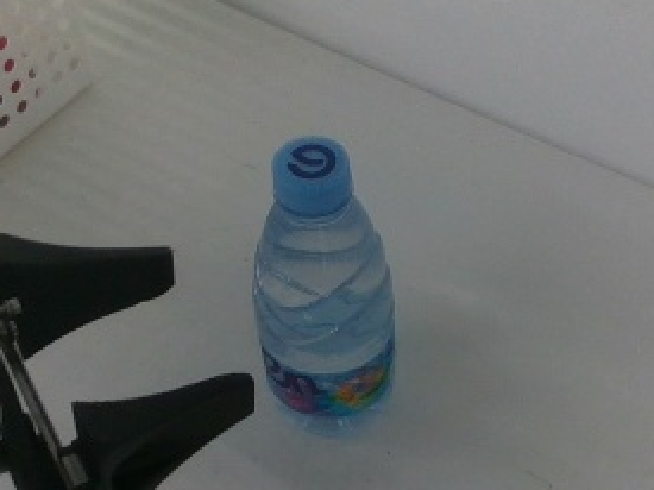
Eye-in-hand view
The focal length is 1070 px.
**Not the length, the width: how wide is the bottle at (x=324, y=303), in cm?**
~6.0 cm

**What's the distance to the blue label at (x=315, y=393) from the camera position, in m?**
~0.502 m

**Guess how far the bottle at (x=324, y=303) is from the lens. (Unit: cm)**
~45.5 cm

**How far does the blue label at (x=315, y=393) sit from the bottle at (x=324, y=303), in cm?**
~6.2 cm

